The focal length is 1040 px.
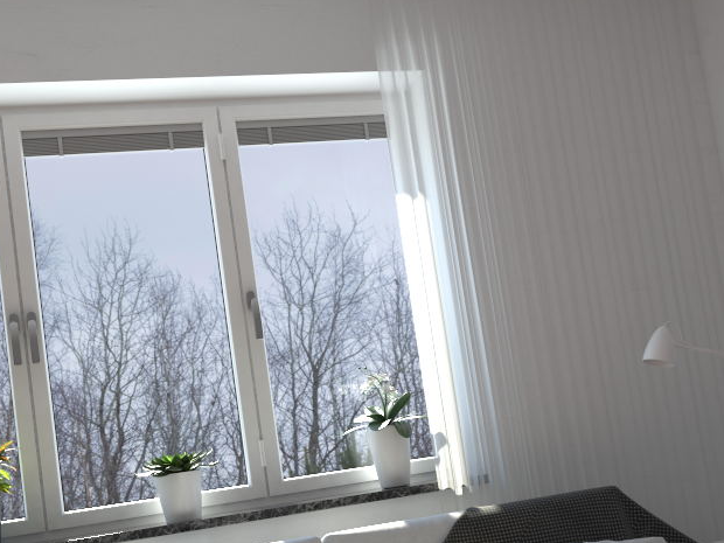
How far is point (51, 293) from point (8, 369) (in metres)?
0.30

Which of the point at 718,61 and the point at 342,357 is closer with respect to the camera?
the point at 342,357

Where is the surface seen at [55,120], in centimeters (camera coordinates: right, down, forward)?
(-108, -53, 373)

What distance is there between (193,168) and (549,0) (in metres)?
1.49

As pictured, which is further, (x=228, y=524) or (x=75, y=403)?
(x=75, y=403)

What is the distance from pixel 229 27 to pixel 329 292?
1.02 m

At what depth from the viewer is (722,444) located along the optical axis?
3855 millimetres

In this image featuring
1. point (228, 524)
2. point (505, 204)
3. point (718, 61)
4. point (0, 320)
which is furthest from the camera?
point (718, 61)

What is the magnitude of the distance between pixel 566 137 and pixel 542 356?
0.85m

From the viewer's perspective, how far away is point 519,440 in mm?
3642

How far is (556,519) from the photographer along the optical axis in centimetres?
332

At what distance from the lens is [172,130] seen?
3.86m

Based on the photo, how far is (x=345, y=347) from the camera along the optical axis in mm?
3889

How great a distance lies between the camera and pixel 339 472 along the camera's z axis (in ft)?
12.3

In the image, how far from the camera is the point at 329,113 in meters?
4.02

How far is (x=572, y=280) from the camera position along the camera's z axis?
382 centimetres

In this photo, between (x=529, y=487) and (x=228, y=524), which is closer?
(x=228, y=524)

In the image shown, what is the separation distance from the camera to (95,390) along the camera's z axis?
362cm

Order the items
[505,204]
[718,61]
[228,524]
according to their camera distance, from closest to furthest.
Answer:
[228,524], [505,204], [718,61]

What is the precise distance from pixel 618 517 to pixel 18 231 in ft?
7.43

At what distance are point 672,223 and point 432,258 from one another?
98 centimetres

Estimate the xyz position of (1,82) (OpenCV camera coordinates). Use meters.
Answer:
(-1.19, -0.62, 3.49)

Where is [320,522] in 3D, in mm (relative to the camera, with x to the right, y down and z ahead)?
(-141, 854, 3476)
